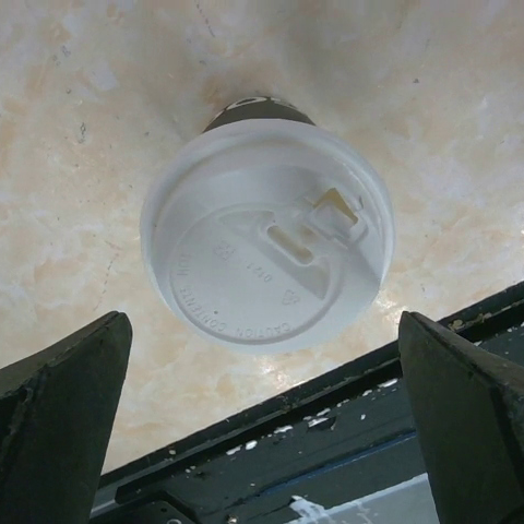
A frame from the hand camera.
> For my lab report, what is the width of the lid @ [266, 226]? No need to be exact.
3 inches
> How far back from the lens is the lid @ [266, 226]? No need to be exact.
6 inches
